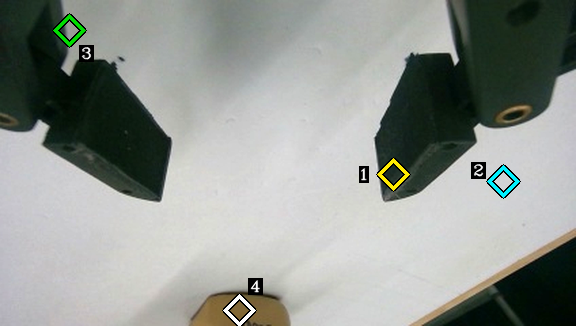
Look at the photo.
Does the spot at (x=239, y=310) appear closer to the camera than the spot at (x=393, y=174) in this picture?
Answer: No
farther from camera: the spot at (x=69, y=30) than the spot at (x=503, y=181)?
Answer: No
